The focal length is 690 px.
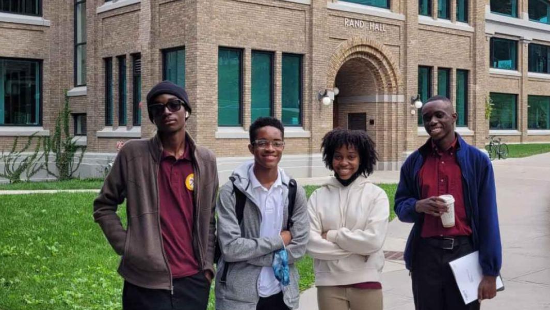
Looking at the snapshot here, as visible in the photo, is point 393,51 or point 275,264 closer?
point 275,264

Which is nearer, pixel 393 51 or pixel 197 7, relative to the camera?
pixel 197 7

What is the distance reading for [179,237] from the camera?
3721 mm

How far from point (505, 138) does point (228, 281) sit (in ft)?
121

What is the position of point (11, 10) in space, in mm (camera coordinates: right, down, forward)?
(-9059, -4968, 23863)

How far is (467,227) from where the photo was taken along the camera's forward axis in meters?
4.16

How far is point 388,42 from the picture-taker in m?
23.3

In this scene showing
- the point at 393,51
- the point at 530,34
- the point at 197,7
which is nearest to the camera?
the point at 197,7

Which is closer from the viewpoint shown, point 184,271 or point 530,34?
point 184,271

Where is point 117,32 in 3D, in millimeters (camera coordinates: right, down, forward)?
(-5001, -3878, 21905)

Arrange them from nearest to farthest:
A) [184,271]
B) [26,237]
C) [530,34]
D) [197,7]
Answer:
[184,271] → [26,237] → [197,7] → [530,34]

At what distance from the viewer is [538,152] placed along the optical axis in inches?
1308

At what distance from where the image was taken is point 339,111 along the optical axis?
994 inches

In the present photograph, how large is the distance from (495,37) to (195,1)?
24369 mm

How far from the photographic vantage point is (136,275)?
12.0 ft

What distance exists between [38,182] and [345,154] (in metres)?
19.2

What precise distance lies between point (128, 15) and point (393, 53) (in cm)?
890

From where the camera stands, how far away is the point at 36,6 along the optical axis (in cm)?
2438

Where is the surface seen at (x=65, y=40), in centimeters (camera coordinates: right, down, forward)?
(-737, -403, 2439)

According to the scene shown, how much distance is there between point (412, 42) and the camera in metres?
23.7

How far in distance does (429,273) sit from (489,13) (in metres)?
35.8

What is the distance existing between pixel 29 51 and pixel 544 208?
18.0m

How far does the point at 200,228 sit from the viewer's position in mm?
3770
